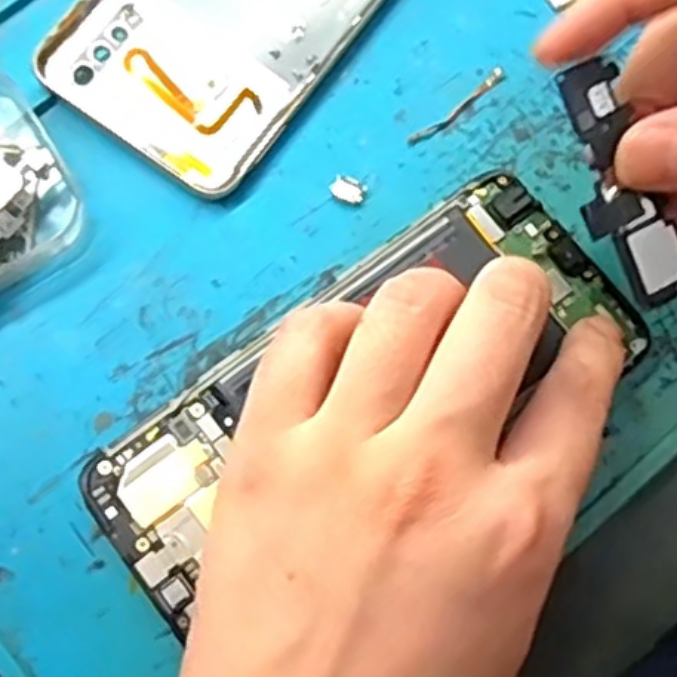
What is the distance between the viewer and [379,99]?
0.909ft

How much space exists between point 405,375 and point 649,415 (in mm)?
95

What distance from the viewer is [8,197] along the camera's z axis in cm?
25.6

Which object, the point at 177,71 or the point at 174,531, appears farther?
the point at 177,71

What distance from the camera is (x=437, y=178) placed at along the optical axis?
0.888 ft

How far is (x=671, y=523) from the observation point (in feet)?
0.796

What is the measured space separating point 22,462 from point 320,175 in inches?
4.90

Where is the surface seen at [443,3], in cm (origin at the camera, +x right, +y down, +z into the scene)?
(3.4, -10.9, 28.6)

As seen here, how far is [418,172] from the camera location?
27.2 centimetres

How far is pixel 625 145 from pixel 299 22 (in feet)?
0.388

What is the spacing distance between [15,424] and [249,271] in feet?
0.270

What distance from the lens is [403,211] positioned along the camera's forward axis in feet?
0.880

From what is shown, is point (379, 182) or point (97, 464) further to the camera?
point (379, 182)

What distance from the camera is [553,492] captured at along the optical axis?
0.617 ft

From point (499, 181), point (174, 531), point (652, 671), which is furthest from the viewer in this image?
point (652, 671)

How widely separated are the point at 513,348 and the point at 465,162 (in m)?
0.099

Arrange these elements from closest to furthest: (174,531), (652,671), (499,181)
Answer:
1. (174,531)
2. (499,181)
3. (652,671)

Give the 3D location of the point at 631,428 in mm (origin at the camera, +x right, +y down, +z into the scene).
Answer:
(85, 27, 247)

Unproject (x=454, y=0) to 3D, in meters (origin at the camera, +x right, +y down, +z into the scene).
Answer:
(0.038, -0.110, 0.287)

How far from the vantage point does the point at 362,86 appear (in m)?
0.279

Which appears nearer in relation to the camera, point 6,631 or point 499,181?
point 6,631

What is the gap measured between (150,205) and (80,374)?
0.056 metres

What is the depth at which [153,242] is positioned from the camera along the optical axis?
0.265 meters
